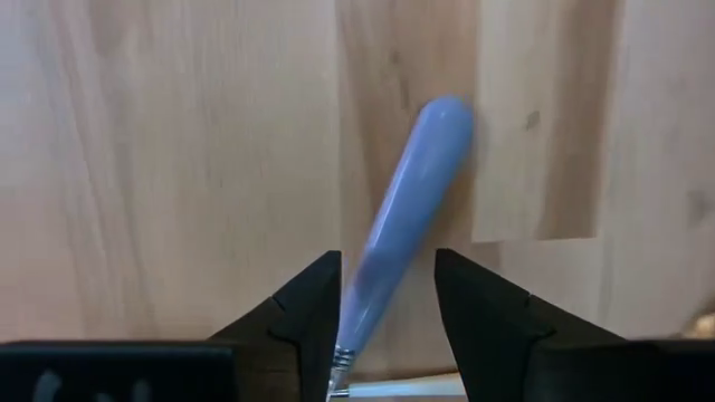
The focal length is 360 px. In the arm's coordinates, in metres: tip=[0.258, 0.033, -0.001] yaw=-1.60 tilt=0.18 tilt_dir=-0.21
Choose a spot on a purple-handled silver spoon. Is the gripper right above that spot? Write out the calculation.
Purple-handled silver spoon: at (402, 225)
Going straight down, the gripper lands at: (391, 261)
Offset right in the picture ≈ 0.004 m
Offset up in the picture ≈ 0.012 m
Picture right, in the arm's axes = (cos(yaw), sin(yaw)) = (cos(-1.60), sin(-1.60)) = (-0.029, -1.000)
Picture up, in the arm's axes = (-sin(yaw), cos(yaw)) = (1.000, -0.029)
Move = offset right × picture right + offset up × picture up = 0.004 × (-0.029, -1.000) + 0.012 × (1.000, -0.029) = (0.012, -0.004) m
New position = tip + move = (0.258, 0.033) + (0.012, -0.004) = (0.270, 0.029) m
Distance to move = √(0.012² + (-0.004)²) = 0.013 m
Lined up (within 0.02 m)? 0.013 < 0.02, so yes
